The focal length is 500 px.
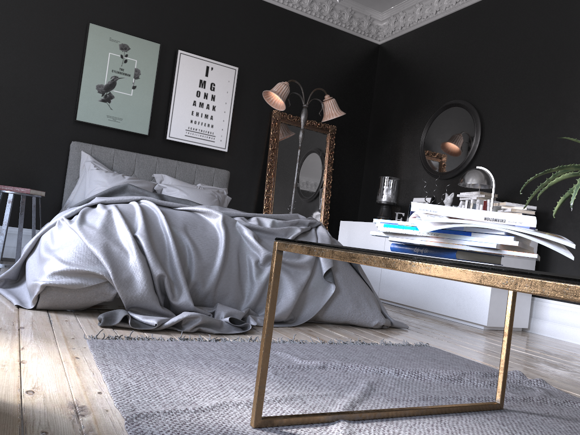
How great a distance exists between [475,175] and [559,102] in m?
1.07

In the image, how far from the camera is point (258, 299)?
3.28 meters

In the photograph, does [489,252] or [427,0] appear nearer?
[489,252]

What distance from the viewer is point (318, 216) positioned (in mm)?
6730

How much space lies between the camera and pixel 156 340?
239cm

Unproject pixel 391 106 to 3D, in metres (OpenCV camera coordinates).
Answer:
(1.38, -1.65, 6.86)

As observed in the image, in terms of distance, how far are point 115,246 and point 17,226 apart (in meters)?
2.90

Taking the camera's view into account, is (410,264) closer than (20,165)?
Yes

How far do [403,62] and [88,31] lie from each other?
393 cm

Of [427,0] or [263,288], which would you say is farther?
[427,0]

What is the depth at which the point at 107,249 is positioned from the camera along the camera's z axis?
9.35 feet

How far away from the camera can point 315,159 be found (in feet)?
22.1

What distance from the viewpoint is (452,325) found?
14.3 ft

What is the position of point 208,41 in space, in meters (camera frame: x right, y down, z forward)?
(-0.98, -2.24, 6.04)

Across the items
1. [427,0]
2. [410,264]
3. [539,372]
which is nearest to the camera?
[410,264]

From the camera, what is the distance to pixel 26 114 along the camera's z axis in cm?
515

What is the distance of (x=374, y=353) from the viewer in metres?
2.75

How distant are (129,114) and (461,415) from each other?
4864mm

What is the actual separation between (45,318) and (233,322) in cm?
99

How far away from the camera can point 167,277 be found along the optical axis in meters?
2.88

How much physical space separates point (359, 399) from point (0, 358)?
4.33 feet

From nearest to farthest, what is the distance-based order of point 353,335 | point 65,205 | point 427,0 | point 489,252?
point 489,252
point 353,335
point 65,205
point 427,0

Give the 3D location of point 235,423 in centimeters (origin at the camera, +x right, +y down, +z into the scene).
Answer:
(-16, 58, 148)
